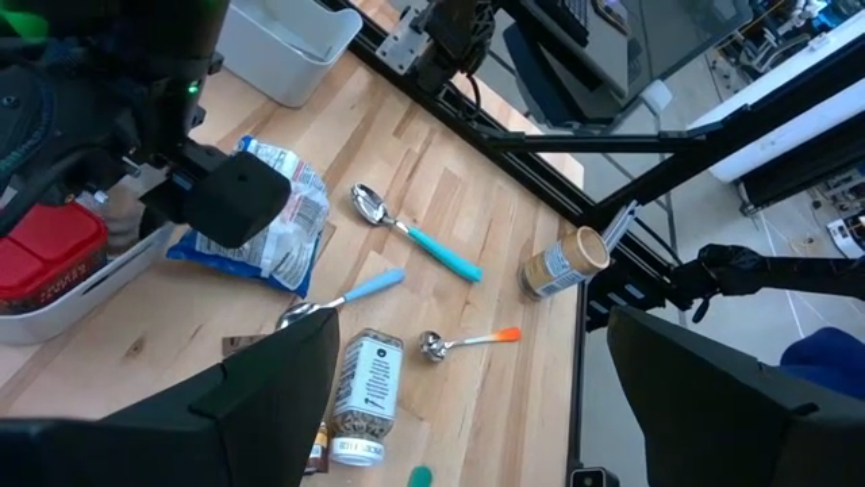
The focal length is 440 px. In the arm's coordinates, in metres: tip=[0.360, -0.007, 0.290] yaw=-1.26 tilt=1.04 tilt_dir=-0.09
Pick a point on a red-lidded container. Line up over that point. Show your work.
Red-lidded container: pixel (52, 249)
Where the gripper would land: (225, 458)
Offset right in the picture: about -0.134 m
Offset up in the picture: about 0.092 m
Picture right, in the arm's axes = (cos(yaw), sin(yaw)) = (cos(-1.26), sin(-1.26)) = (0.306, -0.952)
Picture up, in the arm's axes = (-sin(yaw), cos(yaw)) = (0.952, 0.306)
Move = offset right * picture right + offset up * picture up = -0.134 * (0.306, -0.952) + 0.092 * (0.952, 0.306) = (0.047, 0.156) m
Target = tip + move = (0.360, -0.007) + (0.047, 0.156) = (0.407, 0.149) m
Distance to move = sqrt(0.047^2 + 0.156^2) = 0.163 m
Lined up already (within 0.02 m)? 0.163 >= 0.02, so no
